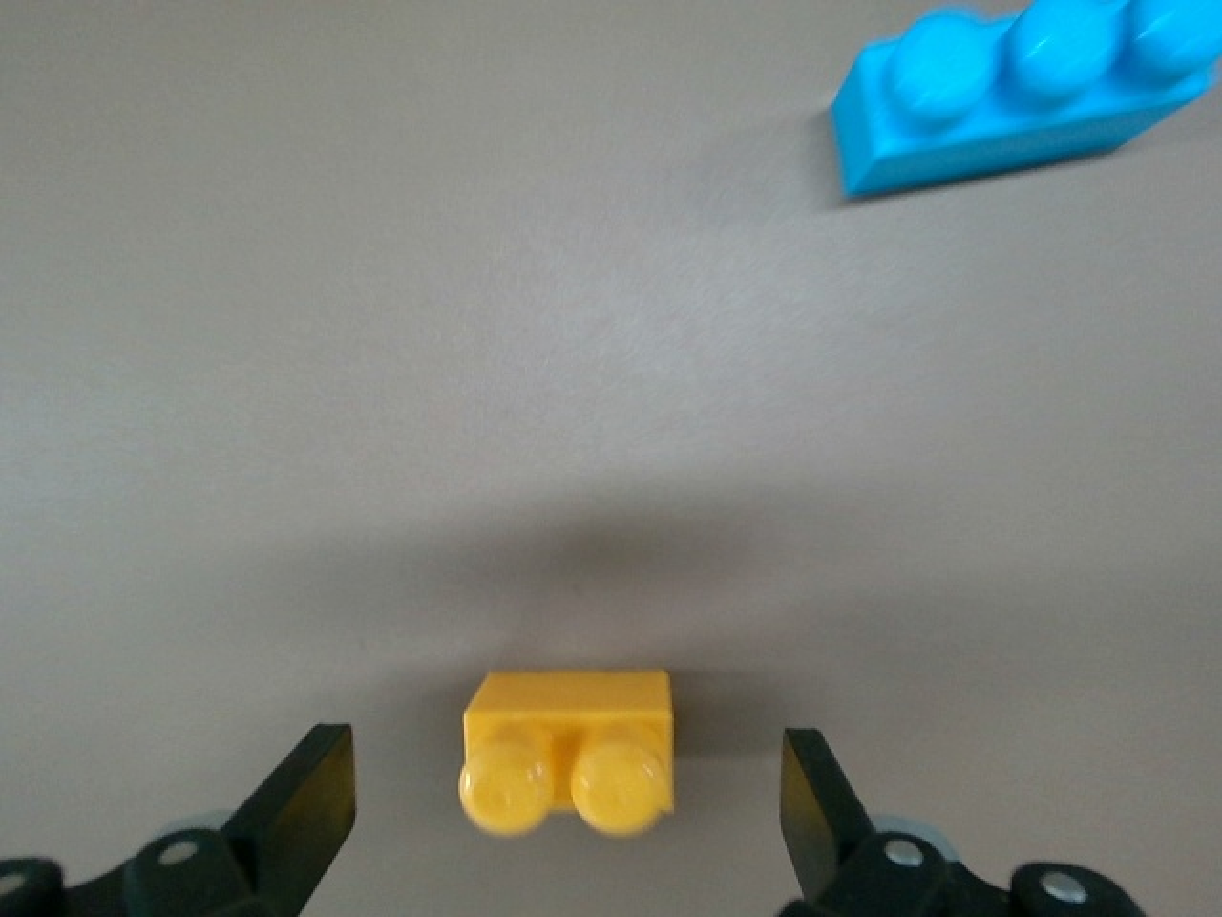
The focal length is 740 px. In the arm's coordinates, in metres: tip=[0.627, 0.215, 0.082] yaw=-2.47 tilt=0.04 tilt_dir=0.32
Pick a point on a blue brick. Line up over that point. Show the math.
Blue brick: at (965, 96)
Spot straight below the gripper: (597, 630)
Offset right in the picture ≈ 0.103 m
Offset up in the picture ≈ 0.155 m
Picture right, in the arm's axes = (cos(yaw), sin(yaw)) = (cos(-2.47), sin(-2.47)) = (-0.783, -0.622)
Picture up, in the arm's axes = (-sin(yaw), cos(yaw)) = (0.622, -0.783)
Move = offset right * picture right + offset up * picture up = 0.103 * (-0.783, -0.622) + 0.155 * (0.622, -0.783) = (0.016, -0.185) m
Target = tip + move = (0.627, 0.215) + (0.016, -0.185) = (0.643, 0.030) m
Distance to move = sqrt(0.016^2 + (-0.185)^2) = 0.186 m
Lined up already (within 0.02 m)? 0.186 >= 0.02, so no
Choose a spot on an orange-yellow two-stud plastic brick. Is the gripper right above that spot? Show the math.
Orange-yellow two-stud plastic brick: at (558, 740)
Spot straight below the gripper: (597, 630)
Offset right in the picture ≈ -0.009 m
Offset up in the picture ≈ -0.021 m
Picture right, in the arm's axes = (cos(yaw), sin(yaw)) = (cos(-2.47), sin(-2.47)) = (-0.783, -0.622)
Picture up, in the arm's axes = (-sin(yaw), cos(yaw)) = (0.622, -0.783)
Move = offset right * picture right + offset up * picture up = -0.009 * (-0.783, -0.622) + (-0.021) * (0.622, -0.783) = (-0.006, 0.022) m
Target = tip + move = (0.627, 0.215) + (-0.006, 0.022) = (0.621, 0.237) m
Distance to move = sqrt((-0.006)^2 + 0.022^2) = 0.023 m
Lined up (within 0.02 m)? 0.023 >= 0.02, so no
